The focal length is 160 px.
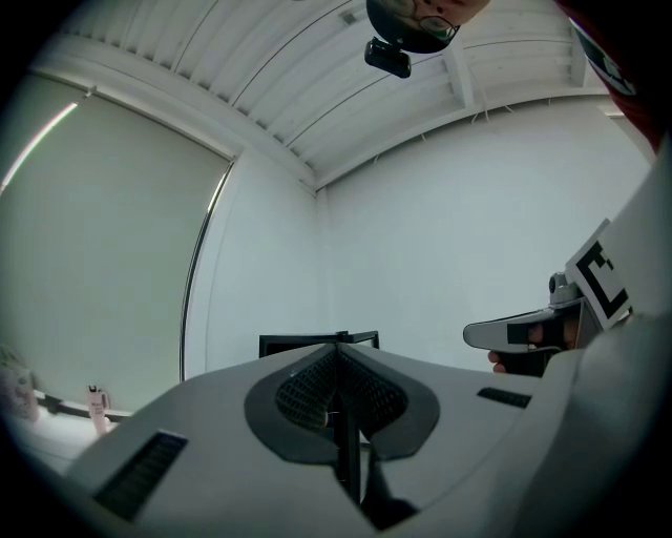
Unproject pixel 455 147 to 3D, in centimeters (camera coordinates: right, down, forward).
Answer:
(124.3, -125.6, 119.6)

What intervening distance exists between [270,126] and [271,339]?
2046 millimetres

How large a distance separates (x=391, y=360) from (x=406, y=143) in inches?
90.42

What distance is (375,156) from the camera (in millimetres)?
1714

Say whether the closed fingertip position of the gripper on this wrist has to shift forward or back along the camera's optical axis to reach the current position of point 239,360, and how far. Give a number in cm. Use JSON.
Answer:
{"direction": "forward", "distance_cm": 71.0}

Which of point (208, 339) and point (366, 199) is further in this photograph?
point (366, 199)

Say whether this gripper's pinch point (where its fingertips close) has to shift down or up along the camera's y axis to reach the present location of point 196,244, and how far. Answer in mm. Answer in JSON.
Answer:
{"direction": "up", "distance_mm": 219}

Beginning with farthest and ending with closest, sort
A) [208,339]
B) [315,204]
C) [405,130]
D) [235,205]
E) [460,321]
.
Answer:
[315,204] → [405,130] → [235,205] → [460,321] → [208,339]

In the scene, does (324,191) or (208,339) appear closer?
(208,339)

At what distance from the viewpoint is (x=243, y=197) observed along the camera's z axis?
1146 millimetres

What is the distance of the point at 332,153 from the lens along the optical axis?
1772 millimetres

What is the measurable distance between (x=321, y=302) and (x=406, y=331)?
815mm

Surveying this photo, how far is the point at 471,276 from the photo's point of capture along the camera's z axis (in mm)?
918

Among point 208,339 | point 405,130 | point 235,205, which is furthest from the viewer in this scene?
point 405,130

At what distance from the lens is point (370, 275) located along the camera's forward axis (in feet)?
4.478

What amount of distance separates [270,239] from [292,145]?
1.268 m

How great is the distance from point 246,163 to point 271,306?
4.359 ft

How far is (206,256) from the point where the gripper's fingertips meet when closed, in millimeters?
1105

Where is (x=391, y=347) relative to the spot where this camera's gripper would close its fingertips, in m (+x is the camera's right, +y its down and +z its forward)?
(0.402, 0.558, 0.981)

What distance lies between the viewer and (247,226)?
3.721 feet

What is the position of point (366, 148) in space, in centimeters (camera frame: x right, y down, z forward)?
(35.0, -138.4, 158.5)

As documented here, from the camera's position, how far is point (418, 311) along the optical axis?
1067mm

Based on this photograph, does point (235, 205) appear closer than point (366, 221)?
Yes

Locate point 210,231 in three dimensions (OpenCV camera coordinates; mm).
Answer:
(-843, -234, 880)

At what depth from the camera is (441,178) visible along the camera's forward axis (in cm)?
122.4

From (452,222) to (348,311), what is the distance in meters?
1.162

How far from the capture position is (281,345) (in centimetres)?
68.2
